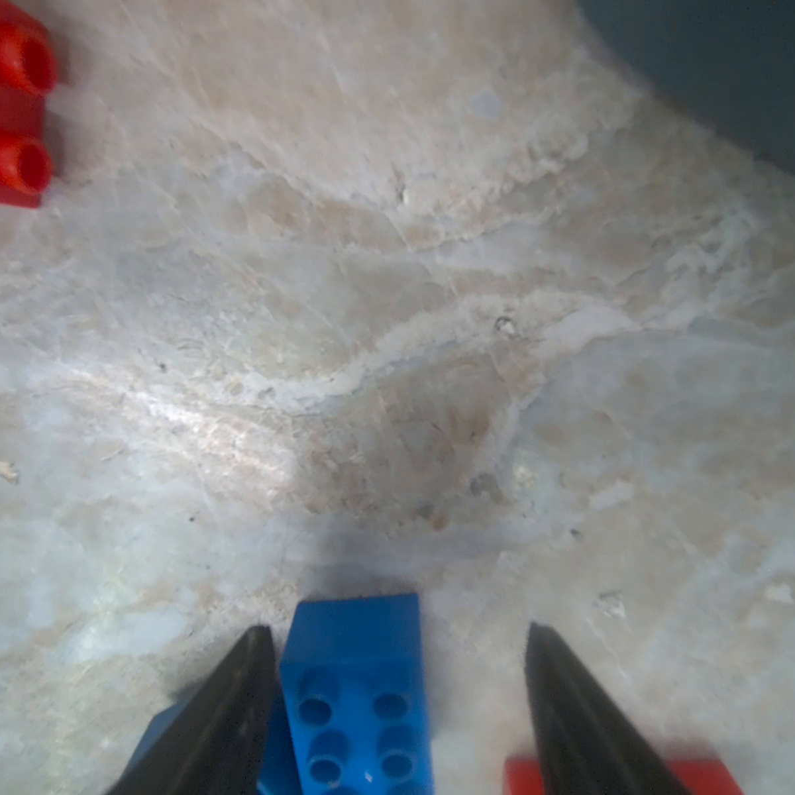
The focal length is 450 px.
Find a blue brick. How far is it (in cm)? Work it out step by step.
Position in the image: (350, 669)
Edge pixels: (287, 704), (424, 694)
Span in the image = √((424 − 287)² + (704 − 694)²) = 137 px
Physical span ≈ 3.0 cm
Distance from the camera = focal length × physical span / span in the image = 450 × 3.0 / 137 = 9.9 cm
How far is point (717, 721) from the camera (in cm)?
12.5
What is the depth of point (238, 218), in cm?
9.2
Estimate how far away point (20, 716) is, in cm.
12.6
